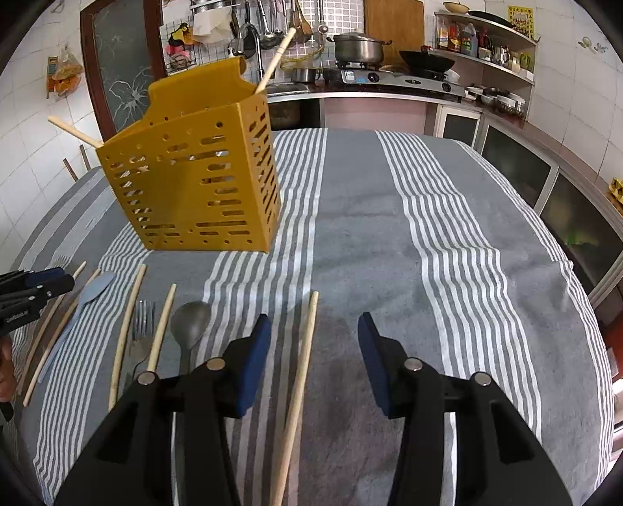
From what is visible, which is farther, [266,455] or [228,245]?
[228,245]

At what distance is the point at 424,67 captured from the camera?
2.883 ft

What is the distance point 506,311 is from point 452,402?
0.456 feet

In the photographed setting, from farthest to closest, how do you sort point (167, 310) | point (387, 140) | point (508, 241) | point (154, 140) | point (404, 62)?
point (404, 62) → point (387, 140) → point (508, 241) → point (167, 310) → point (154, 140)

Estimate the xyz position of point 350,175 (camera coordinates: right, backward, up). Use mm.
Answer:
(50, -296, 100)

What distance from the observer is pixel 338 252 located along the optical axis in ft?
0.67

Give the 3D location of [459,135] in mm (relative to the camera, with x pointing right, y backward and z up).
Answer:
(789, -1008, 630)

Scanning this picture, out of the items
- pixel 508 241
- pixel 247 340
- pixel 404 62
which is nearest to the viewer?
pixel 247 340

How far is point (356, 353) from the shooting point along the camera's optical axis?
0.466ft

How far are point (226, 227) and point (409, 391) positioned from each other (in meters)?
0.18

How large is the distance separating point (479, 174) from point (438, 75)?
1.10 metres

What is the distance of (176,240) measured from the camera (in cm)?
21.0

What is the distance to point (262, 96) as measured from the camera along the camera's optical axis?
0.17 metres

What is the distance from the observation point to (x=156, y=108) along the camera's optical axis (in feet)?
0.58

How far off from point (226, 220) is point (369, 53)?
114.9cm

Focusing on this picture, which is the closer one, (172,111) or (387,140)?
(172,111)

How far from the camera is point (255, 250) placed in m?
0.21

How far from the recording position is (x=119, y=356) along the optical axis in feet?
0.44

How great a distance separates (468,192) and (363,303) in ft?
0.73

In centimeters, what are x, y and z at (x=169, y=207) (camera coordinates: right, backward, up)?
(-12.4, -18.2, 4.0)

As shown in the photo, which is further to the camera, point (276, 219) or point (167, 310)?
point (276, 219)

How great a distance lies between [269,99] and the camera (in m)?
0.78
